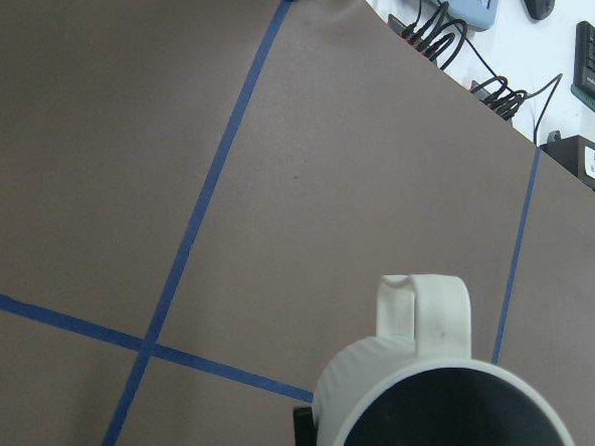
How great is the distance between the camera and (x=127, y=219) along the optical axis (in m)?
0.365

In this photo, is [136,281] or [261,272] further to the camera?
[261,272]

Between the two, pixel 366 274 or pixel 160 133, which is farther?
pixel 366 274

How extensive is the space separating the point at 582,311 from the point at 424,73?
40.8cm

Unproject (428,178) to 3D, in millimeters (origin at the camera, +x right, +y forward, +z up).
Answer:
(149, 531, 51)

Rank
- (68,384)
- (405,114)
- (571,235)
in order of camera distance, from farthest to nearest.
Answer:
(571,235) → (405,114) → (68,384)

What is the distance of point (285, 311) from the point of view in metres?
0.423

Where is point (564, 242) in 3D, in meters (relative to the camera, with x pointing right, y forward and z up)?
(0.372, 0.649, -0.027)

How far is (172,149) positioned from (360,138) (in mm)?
198

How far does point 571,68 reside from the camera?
2.930 feet

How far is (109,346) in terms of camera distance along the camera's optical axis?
0.348 meters

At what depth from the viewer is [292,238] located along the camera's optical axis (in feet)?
1.429

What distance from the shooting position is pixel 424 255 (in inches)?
20.32

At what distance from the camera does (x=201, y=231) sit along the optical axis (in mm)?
393

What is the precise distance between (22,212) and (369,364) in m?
0.274

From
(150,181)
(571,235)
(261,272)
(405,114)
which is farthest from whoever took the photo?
(571,235)

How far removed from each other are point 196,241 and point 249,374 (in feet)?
0.403

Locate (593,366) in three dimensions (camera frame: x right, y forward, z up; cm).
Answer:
(42.0, 65.4, -20.3)

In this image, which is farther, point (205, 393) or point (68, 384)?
point (205, 393)

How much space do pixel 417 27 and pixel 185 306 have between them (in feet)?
1.757

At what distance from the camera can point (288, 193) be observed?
43.9 cm

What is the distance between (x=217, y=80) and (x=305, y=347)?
0.829ft

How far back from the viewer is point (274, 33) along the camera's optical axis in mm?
450
